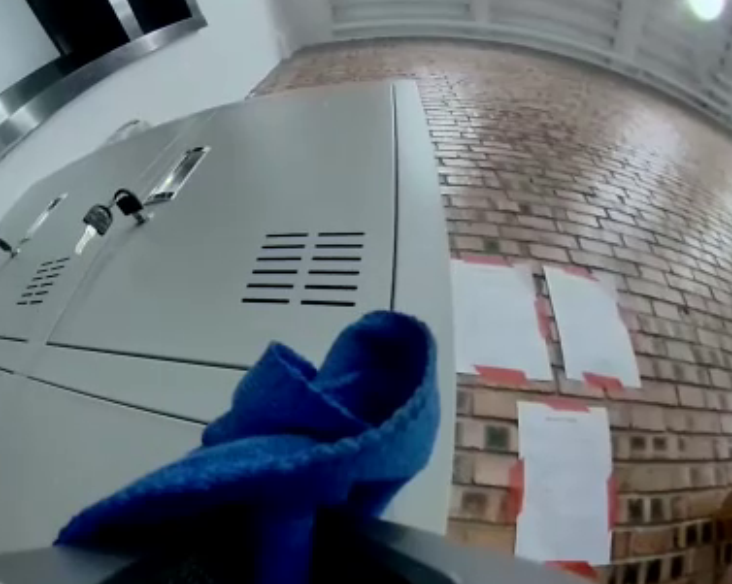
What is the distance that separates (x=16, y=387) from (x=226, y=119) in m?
0.420

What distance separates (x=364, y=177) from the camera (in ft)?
0.765

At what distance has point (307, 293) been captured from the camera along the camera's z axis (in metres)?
0.161

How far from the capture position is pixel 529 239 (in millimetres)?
842

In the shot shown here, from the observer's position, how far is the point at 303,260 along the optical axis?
0.582 feet

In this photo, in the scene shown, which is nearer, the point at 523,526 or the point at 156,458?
the point at 156,458

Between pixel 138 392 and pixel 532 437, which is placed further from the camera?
pixel 532 437

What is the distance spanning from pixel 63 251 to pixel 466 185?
1071 mm

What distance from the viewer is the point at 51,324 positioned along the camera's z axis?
15.6 cm

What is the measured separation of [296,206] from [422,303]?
12.0 centimetres

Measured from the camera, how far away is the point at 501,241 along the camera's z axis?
83.3cm

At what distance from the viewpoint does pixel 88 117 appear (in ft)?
2.202

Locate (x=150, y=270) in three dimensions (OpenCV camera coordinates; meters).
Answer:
(-0.157, -0.023, 0.183)

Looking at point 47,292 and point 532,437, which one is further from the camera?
point 532,437

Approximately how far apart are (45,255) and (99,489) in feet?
1.061

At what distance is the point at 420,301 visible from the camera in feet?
0.509

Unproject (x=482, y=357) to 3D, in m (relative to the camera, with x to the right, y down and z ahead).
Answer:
(0.247, 0.129, 0.611)

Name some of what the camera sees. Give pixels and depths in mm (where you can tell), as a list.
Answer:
- blue cloth (296, 447)
- cabinet (247, 262): 179 mm
